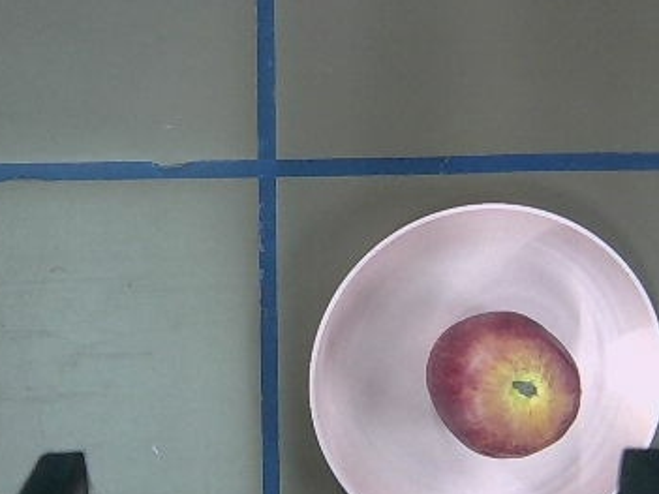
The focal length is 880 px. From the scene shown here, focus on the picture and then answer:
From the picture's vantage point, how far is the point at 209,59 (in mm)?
480

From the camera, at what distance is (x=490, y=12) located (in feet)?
1.610

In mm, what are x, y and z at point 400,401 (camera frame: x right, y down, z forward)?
(41, 88, 505)

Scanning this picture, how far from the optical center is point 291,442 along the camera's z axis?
507 millimetres

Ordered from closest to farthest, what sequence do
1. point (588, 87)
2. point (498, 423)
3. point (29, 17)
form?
point (498, 423) < point (29, 17) < point (588, 87)

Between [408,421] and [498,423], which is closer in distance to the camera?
[498,423]

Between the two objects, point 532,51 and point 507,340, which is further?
point 532,51

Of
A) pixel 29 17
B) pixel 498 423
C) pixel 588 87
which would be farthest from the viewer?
pixel 588 87

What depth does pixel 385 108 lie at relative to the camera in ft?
1.612

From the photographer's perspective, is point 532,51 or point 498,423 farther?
point 532,51

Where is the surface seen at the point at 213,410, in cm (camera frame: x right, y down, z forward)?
(-6.7, 9.4, 50.1)

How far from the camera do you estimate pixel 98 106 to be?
18.79 inches

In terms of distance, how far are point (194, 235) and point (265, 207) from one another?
43mm

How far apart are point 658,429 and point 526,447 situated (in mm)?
126

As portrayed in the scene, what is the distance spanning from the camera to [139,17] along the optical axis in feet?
1.556

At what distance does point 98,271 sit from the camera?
0.487 meters

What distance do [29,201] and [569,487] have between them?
0.347m

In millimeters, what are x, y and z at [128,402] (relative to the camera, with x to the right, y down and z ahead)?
(-115, 89, 496)

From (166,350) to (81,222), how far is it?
0.282ft

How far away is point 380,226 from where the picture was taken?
1.634 ft

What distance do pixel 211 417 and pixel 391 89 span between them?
8.36 inches

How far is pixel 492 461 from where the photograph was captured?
51.4cm

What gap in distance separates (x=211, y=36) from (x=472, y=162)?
16.1 cm
